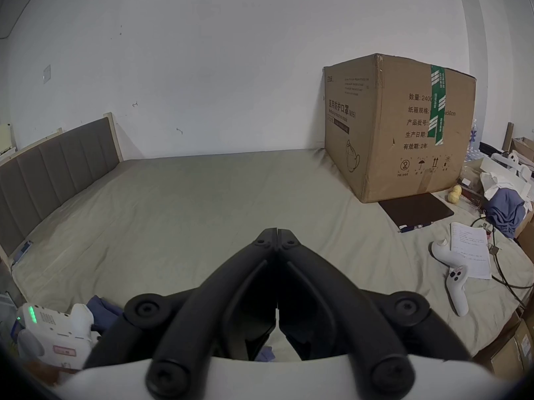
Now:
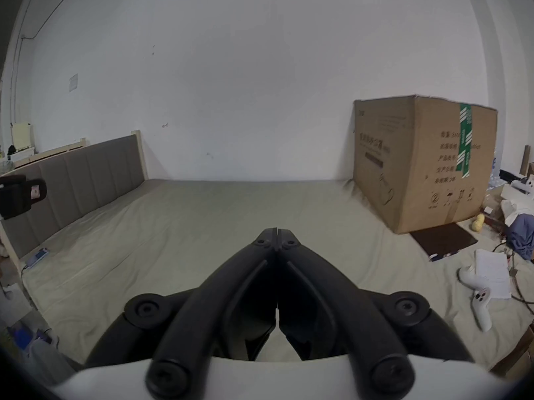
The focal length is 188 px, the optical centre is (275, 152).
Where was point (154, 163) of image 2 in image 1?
[128, 144]
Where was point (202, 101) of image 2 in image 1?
[168, 76]
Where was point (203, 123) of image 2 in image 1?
[171, 98]
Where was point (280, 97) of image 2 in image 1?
[246, 67]
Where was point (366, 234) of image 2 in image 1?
[331, 201]
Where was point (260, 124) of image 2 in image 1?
[226, 95]
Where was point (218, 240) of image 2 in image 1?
[181, 212]
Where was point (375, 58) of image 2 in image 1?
[345, 25]
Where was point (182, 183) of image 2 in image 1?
[155, 160]
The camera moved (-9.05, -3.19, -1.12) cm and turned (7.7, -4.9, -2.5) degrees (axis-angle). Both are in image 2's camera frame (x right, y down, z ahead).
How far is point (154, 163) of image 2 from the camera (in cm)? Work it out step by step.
Same point in image 1: (128, 144)
Lens distortion: too large to triangulate
Depth ≈ 124.0 cm
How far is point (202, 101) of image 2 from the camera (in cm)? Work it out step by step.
Same point in image 1: (168, 76)
Lens distortion: too large to triangulate
Depth ≈ 111.9 cm
